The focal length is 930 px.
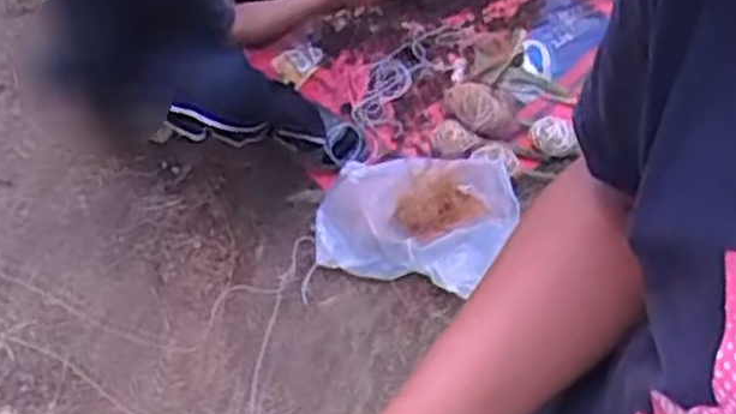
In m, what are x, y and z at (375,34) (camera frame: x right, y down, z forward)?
(0.015, -0.344, 1.864)

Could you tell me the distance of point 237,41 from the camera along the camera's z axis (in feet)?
5.438

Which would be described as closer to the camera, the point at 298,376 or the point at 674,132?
the point at 674,132

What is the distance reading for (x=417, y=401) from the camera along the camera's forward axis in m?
0.492

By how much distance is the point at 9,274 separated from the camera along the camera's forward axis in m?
1.705

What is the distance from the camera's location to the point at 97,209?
174.7cm

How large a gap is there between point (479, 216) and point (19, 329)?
0.819 metres

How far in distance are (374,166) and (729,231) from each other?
140.1 centimetres

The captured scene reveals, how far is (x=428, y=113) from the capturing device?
1.787m

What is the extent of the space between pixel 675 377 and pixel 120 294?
1.460 metres

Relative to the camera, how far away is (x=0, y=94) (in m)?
1.935

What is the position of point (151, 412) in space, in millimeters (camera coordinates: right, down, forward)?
(-354, 337, 1544)

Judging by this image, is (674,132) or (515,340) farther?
(515,340)

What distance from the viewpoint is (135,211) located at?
1728 millimetres

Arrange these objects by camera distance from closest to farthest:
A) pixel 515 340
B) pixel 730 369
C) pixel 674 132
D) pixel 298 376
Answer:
pixel 730 369 → pixel 674 132 → pixel 515 340 → pixel 298 376

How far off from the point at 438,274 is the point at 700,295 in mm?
1275

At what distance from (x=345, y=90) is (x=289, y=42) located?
140 millimetres

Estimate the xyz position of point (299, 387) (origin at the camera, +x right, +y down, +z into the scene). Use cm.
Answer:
(-11.3, 29.8, 154.8)

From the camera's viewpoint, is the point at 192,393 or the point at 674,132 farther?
the point at 192,393

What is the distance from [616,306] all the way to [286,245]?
1219mm

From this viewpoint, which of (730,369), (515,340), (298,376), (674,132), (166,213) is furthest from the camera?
(166,213)

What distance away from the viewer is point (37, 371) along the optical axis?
62.99 inches

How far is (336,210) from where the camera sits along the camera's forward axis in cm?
160.2
